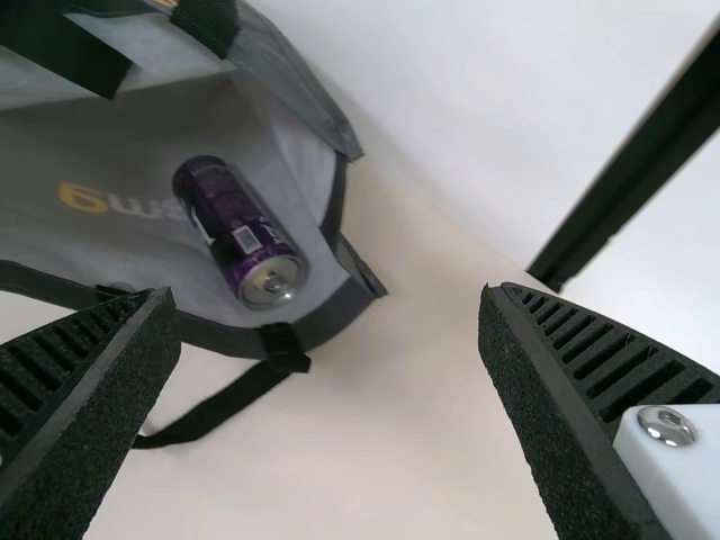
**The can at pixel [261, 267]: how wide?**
0.050 m.

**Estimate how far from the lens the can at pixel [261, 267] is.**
0.314 m.

